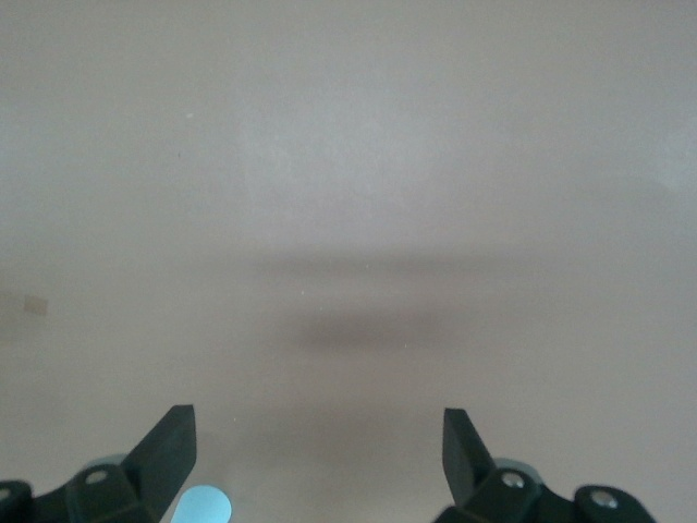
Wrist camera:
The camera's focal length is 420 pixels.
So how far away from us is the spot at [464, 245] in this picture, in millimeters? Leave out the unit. 544
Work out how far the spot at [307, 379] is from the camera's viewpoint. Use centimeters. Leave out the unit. 56.9
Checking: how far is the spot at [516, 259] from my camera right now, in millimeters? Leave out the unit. 547
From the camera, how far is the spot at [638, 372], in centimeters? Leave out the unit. 57.0
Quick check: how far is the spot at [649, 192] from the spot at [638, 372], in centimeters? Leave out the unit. 24.2
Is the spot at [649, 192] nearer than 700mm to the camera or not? Yes
